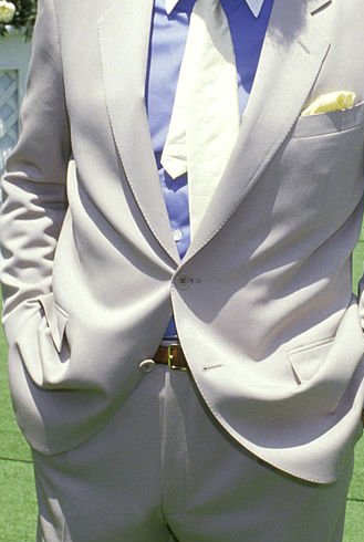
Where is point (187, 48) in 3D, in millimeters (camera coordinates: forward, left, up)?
(1899, -8, 325)

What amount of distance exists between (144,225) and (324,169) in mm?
272

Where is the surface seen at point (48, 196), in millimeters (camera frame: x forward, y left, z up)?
(2137, 218, 122)

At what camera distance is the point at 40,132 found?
2059mm

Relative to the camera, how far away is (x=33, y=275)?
2.09 metres

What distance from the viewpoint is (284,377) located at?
187 centimetres

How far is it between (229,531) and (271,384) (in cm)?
24

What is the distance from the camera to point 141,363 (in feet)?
6.17

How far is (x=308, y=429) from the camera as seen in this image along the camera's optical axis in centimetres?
189

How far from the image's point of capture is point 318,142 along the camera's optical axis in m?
1.87

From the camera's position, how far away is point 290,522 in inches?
76.3

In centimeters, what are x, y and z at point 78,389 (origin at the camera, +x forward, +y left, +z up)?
(191, 15, -17)

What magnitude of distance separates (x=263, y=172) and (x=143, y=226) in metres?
0.19

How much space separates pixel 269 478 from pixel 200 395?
0.17 m

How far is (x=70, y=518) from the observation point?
1961mm

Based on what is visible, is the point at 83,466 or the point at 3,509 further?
the point at 3,509

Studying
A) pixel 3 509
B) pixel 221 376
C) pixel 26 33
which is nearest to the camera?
pixel 221 376

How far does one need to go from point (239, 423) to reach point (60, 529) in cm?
34

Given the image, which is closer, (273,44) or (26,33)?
(273,44)

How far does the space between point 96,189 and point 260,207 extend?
24cm

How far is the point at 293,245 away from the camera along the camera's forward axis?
1883 mm

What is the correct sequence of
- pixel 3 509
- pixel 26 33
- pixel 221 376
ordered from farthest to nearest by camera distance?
1. pixel 26 33
2. pixel 3 509
3. pixel 221 376
